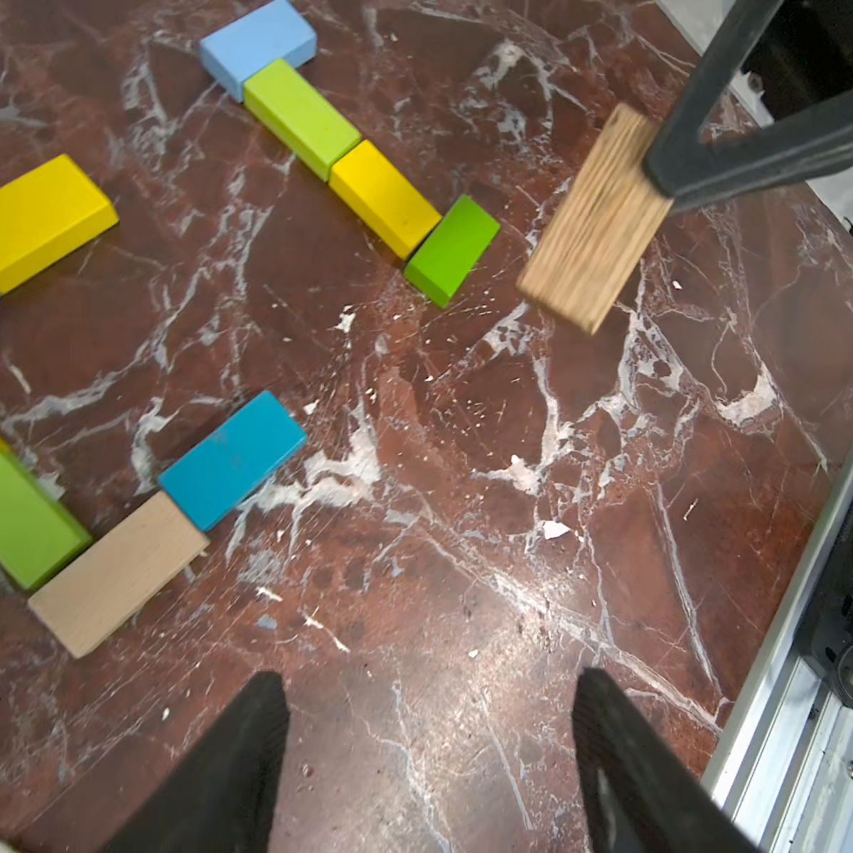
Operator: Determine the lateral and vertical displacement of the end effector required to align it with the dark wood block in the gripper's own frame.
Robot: 50 millimetres to the right, 74 millimetres up
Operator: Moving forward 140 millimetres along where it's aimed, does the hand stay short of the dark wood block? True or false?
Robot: false
